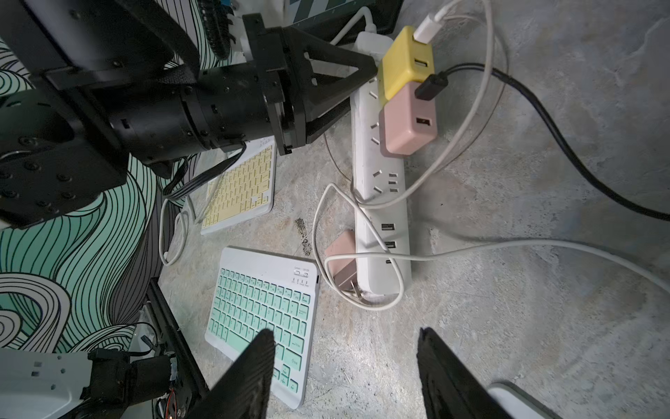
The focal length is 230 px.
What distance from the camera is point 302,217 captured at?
32.5cm

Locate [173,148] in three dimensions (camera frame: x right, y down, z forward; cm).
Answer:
(-13.6, -4.4, 19.0)

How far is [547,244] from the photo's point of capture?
0.163m

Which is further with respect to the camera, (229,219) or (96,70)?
(229,219)

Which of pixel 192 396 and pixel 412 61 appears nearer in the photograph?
pixel 412 61

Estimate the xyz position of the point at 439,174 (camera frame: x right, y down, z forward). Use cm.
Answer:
(9.1, -2.8, 21.8)

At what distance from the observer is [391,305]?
0.215 m

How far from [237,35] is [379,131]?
134 mm

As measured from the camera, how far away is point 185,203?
2.033ft

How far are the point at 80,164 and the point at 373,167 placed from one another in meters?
0.211

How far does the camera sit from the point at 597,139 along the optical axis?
0.158 m

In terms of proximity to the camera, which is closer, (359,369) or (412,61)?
(412,61)

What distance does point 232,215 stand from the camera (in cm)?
44.2

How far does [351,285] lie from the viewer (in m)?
0.243

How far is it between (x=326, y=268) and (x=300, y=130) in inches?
5.19

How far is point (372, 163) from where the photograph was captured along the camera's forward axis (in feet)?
0.680

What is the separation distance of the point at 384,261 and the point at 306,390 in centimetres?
17.9

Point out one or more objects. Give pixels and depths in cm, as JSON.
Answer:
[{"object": "loose pink charger", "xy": [342, 261], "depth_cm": 23.2}, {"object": "white power strip", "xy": [381, 216], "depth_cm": 19.9}]
